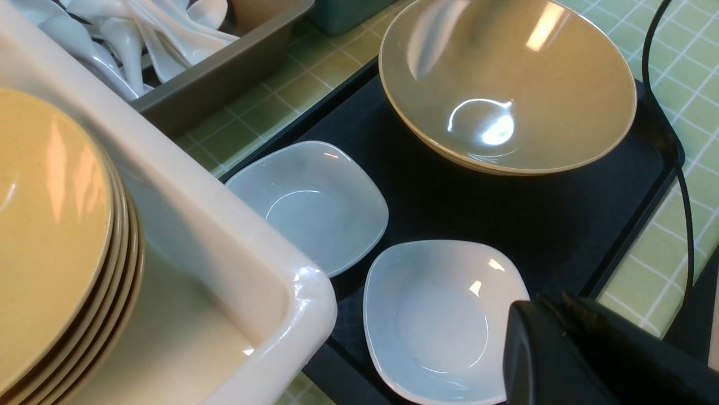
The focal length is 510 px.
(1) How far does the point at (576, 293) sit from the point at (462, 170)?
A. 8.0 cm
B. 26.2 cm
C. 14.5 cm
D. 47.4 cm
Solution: C. 14.5 cm
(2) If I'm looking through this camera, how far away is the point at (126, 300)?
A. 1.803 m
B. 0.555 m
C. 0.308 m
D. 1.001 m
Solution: C. 0.308 m
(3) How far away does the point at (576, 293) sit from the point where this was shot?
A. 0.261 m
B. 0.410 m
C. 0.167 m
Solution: B. 0.410 m
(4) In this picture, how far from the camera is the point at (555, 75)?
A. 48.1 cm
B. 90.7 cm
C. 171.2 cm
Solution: A. 48.1 cm
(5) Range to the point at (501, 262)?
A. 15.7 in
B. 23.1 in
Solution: A. 15.7 in
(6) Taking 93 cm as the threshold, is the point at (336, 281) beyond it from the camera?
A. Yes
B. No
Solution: B. No
